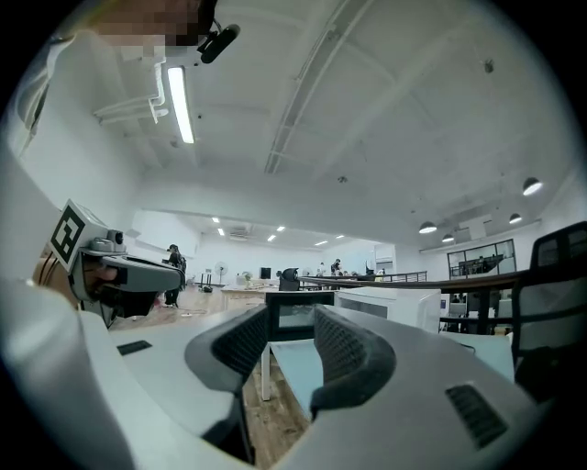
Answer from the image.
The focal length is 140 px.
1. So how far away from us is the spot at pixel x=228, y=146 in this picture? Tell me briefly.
Relative to the camera, the spot at pixel x=228, y=146 sits at a depth of 229.8 cm.
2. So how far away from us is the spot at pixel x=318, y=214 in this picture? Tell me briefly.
Relative to the camera, the spot at pixel x=318, y=214 sits at a depth of 333.8 cm.
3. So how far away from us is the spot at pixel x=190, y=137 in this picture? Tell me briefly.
Relative to the camera, the spot at pixel x=190, y=137 sits at a depth of 143.5 cm.
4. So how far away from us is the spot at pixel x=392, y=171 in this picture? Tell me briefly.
Relative to the camera, the spot at pixel x=392, y=171 sits at a depth of 270.0 cm.
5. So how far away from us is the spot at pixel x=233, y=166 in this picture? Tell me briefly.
Relative to the camera, the spot at pixel x=233, y=166 sits at a depth of 279.0 cm.
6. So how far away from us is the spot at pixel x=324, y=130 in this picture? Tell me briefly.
Relative to the camera, the spot at pixel x=324, y=130 sits at a depth of 211.9 cm.
